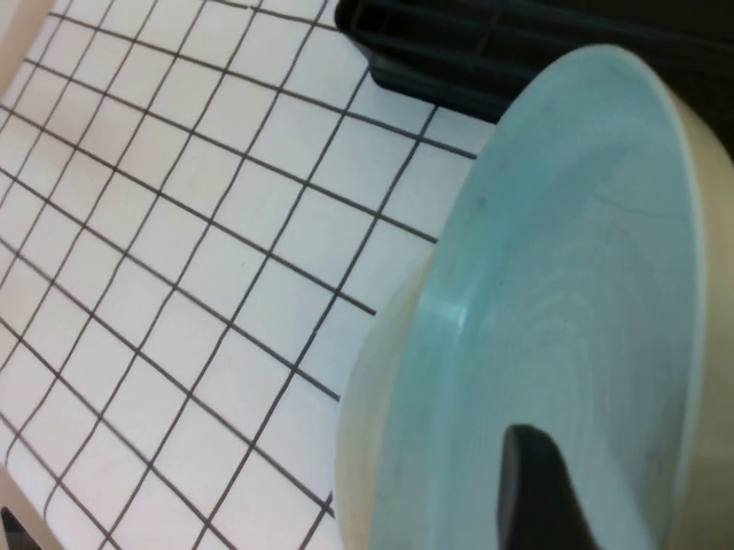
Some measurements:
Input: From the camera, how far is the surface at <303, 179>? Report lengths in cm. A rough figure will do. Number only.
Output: 37
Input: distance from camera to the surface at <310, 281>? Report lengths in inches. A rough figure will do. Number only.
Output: 14
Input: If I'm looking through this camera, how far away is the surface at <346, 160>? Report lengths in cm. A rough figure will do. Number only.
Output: 36
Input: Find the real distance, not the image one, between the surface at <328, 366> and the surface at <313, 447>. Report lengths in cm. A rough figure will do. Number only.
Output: 4
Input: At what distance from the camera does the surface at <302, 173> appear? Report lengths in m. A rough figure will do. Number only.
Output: 0.37
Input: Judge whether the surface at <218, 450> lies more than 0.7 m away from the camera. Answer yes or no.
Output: no
